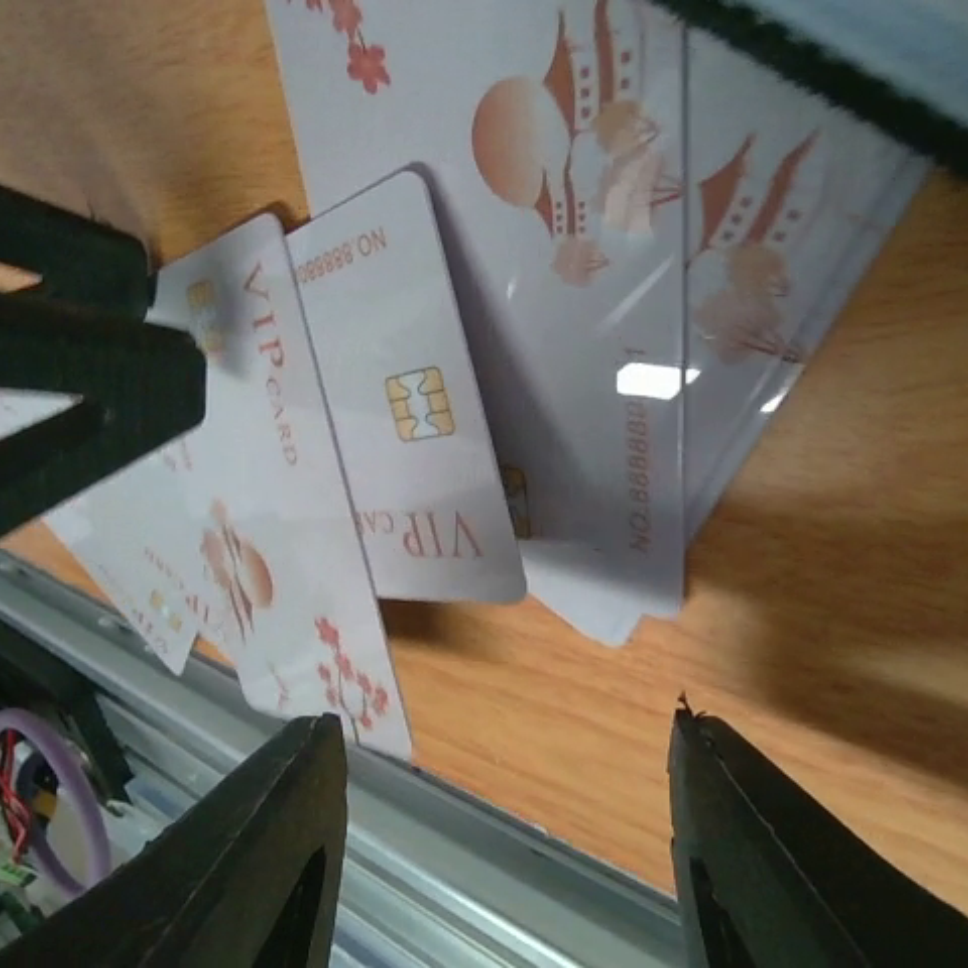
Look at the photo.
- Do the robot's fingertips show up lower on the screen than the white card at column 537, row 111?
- Yes.
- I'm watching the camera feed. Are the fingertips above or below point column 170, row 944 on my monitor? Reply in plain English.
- In the frame, the fingertips are above point column 170, row 944.
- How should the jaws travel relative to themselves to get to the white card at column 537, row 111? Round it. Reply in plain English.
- To land the fingertips on the white card at column 537, row 111, translate the gripper 0 cm right, 7 cm up and 2 cm forward.
